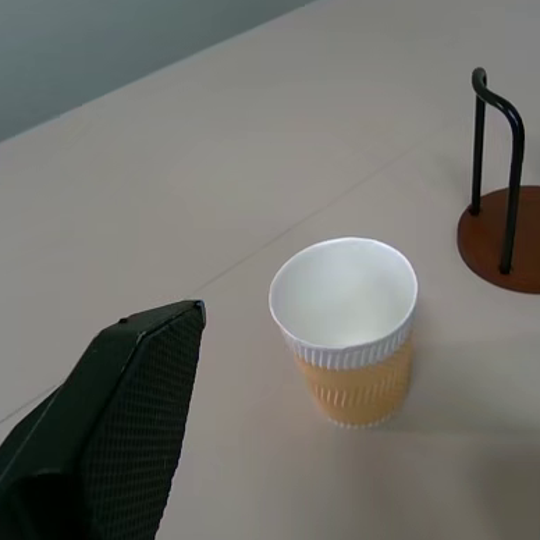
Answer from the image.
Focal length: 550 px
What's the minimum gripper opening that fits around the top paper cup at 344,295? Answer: Edge to edge, the top paper cup at 344,295 spans 7.0 centimeters.
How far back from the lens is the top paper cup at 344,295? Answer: The camera sees the top paper cup at 344,295 at a depth of 29.5 centimeters.
